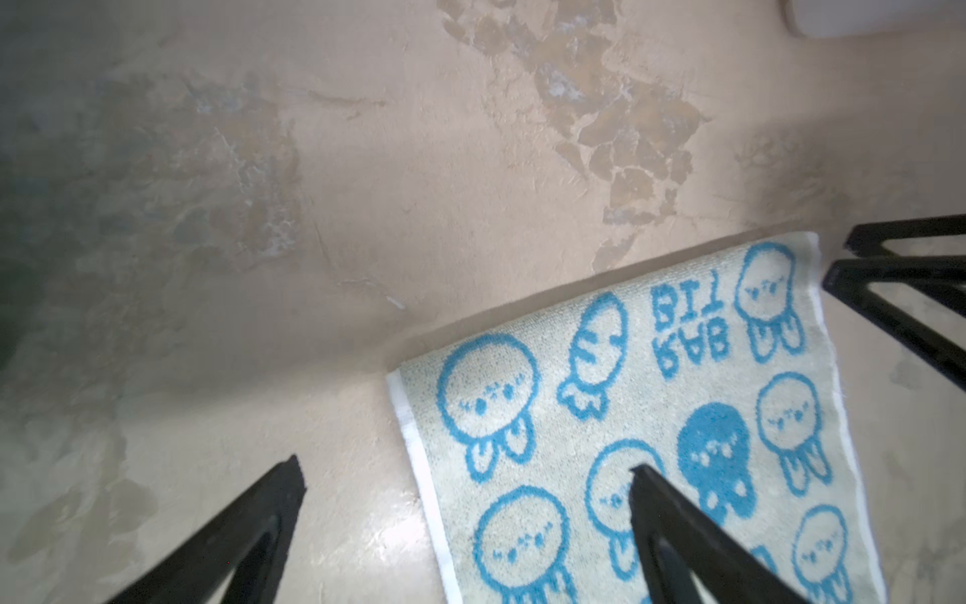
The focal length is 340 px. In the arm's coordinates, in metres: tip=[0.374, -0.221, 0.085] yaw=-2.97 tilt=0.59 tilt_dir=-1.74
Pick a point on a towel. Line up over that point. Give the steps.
Towel: at (679, 372)
Where the gripper would land: (431, 419)
Gap right in the image ≈ 0.142 m
Gap up in the image ≈ 0.015 m
Image right, in the arm's axes = (cos(yaw), sin(yaw)) = (cos(-2.97), sin(-2.97)) = (-0.985, -0.171)
Image up, in the arm's axes = (-sin(yaw), cos(yaw)) = (0.171, -0.985)
Move = gap right · image right + gap up · image up = 0.142 · (-0.985, -0.171) + 0.015 · (0.171, -0.985) = (-0.137, -0.039) m
Target = tip + move = (0.374, -0.221) + (-0.137, -0.039) = (0.237, -0.260) m
Distance to move = √((-0.137)² + (-0.039)²) = 0.142 m
Lined up before moving (within 0.02 m)? 0.142 ≥ 0.02, so no
